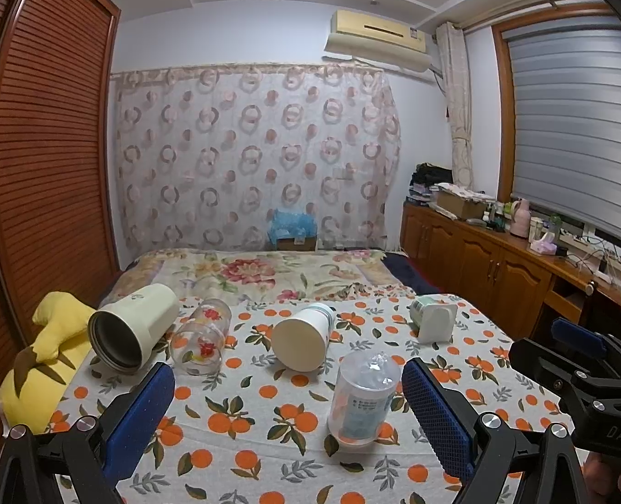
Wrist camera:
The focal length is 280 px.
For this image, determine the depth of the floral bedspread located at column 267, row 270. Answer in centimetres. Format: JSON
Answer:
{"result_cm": 135}
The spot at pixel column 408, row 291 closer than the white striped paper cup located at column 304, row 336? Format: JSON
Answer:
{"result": false}
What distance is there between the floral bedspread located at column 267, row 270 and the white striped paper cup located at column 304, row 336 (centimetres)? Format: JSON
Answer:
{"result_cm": 105}
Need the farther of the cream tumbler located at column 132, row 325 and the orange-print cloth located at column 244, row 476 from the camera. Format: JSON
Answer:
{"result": "cream tumbler"}
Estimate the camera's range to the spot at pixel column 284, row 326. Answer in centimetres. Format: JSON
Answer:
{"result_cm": 32}
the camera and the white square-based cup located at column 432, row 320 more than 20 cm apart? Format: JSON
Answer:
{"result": true}
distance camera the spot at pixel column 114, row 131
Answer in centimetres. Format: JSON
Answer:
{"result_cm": 172}
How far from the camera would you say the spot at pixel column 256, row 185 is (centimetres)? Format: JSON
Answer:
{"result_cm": 215}
